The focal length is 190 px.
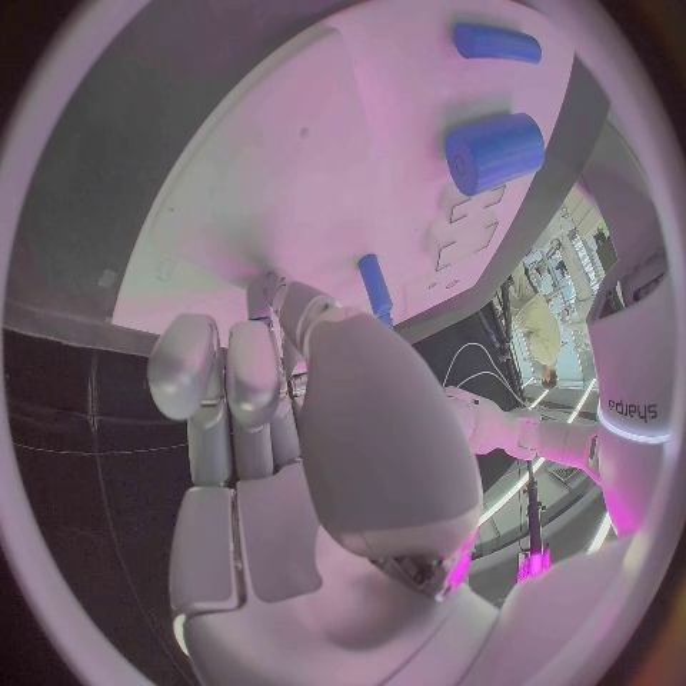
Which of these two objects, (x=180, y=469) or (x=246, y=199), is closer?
(x=246, y=199)

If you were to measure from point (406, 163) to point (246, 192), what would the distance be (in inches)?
3.63

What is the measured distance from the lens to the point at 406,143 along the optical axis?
8.1 cm

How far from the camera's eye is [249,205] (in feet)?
0.284

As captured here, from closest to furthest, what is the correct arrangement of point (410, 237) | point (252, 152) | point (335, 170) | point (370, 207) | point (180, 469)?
1. point (252, 152)
2. point (335, 170)
3. point (370, 207)
4. point (410, 237)
5. point (180, 469)

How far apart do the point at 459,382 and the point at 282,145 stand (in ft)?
2.678

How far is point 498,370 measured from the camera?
613 millimetres

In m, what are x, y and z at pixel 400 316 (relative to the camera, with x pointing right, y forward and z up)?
(0.121, 0.348, 0.038)

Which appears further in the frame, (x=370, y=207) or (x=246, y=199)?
(x=370, y=207)

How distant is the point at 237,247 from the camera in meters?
0.108

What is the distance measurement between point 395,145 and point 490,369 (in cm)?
82.5

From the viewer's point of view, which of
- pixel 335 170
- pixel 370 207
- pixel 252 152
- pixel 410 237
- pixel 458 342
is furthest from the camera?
pixel 458 342

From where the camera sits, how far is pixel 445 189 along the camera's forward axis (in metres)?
0.115

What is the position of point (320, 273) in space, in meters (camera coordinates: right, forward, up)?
(-0.013, 0.162, 0.047)

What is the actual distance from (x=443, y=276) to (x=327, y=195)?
8.10 inches

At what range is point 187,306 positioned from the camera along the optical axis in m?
0.134

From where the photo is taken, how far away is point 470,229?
0.449ft

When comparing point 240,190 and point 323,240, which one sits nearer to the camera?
point 240,190

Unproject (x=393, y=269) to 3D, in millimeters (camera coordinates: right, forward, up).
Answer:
(62, 197, 63)

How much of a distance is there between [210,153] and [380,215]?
4.34 inches

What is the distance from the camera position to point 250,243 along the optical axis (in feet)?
0.359

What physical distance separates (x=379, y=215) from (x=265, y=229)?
7.9 cm

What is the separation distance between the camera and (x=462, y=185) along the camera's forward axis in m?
0.087
